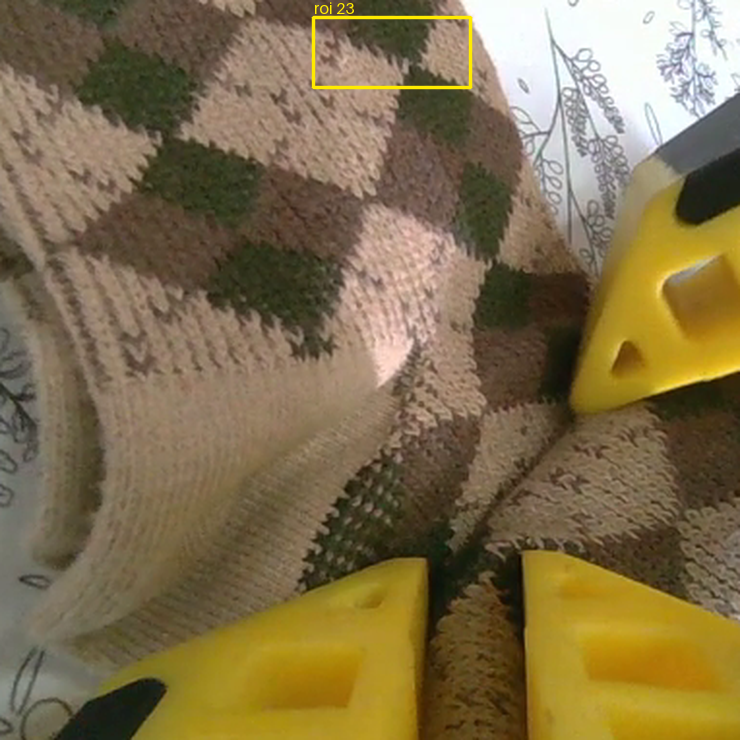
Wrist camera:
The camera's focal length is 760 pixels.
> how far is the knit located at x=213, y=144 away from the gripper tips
Approximately 0.062 meters.
